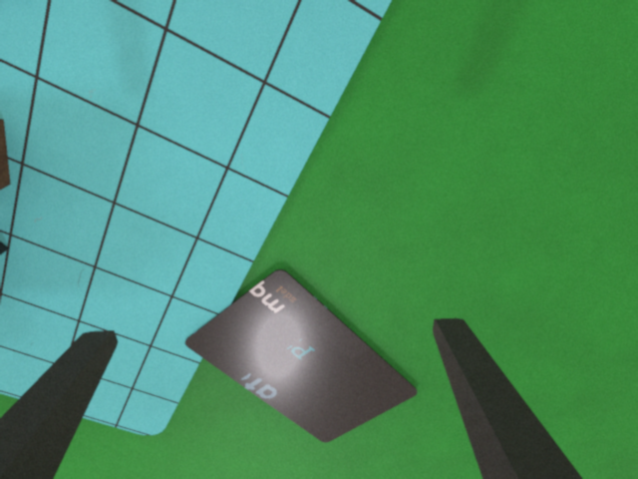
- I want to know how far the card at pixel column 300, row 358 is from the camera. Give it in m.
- The camera is 0.163 metres from the card at pixel column 300, row 358.
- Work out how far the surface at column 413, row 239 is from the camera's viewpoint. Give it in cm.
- The depth is 13.8 centimetres.
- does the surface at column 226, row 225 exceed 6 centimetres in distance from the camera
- Yes.
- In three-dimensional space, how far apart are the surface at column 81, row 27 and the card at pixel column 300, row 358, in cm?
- Roughly 13.0 centimetres.
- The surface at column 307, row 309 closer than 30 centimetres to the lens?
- Yes.
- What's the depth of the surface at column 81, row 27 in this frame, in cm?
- Close to 10.4 centimetres.
